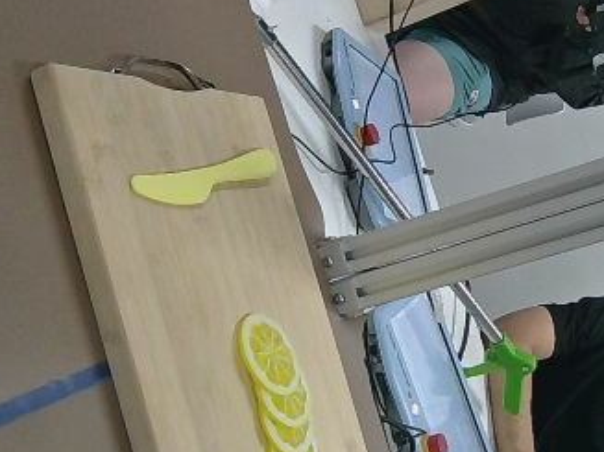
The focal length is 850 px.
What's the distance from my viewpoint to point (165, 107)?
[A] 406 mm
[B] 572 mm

[B]

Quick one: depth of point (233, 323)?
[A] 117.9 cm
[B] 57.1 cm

[B]

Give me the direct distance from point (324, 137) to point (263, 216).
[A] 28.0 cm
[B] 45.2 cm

[B]

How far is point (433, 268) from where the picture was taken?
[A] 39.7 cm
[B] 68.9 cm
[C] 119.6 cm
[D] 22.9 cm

[B]

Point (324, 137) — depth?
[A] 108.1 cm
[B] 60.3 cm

[A]

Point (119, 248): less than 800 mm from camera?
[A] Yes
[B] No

[A]

